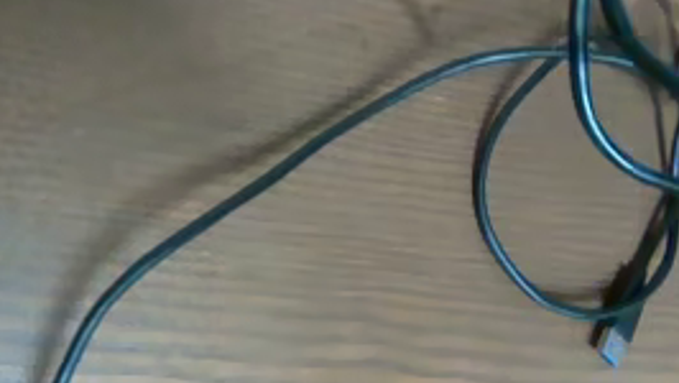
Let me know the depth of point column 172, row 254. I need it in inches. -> 10.7 inches.
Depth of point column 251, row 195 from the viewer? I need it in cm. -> 28.8 centimetres.
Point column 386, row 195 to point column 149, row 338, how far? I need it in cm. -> 10.6 centimetres.
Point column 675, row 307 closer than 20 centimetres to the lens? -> No.
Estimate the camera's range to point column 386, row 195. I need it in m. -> 0.319 metres.
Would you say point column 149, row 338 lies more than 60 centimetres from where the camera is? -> No.
